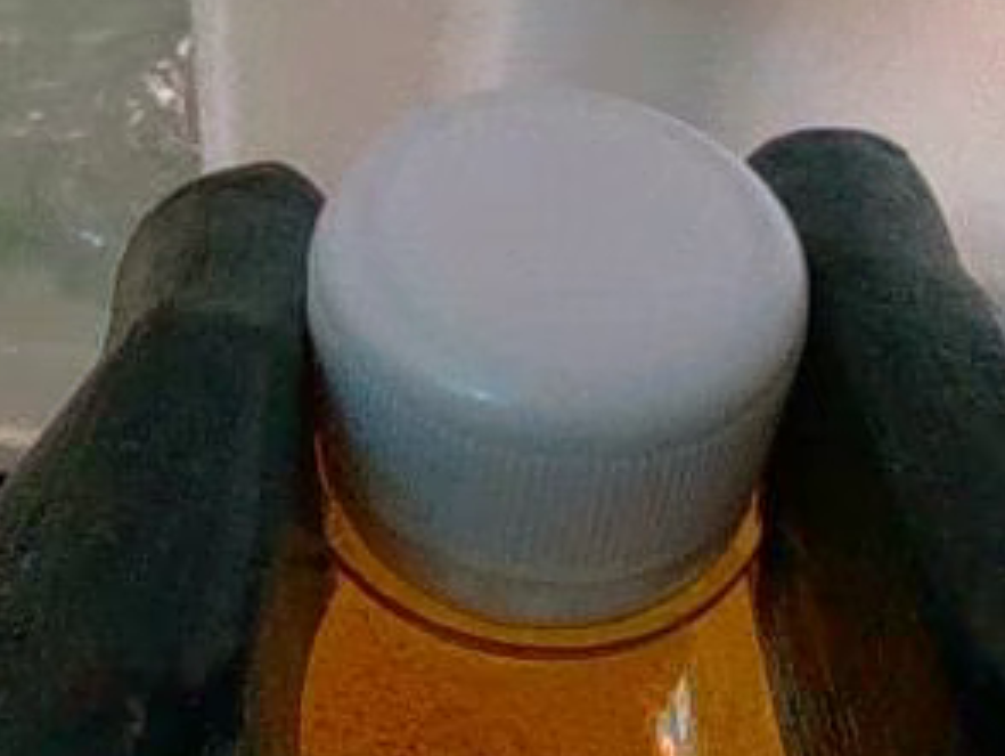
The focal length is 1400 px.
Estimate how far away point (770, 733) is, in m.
0.092
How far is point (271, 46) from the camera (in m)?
0.290
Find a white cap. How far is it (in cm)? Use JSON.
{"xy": [555, 285], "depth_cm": 7.6}
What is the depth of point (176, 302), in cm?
7.7
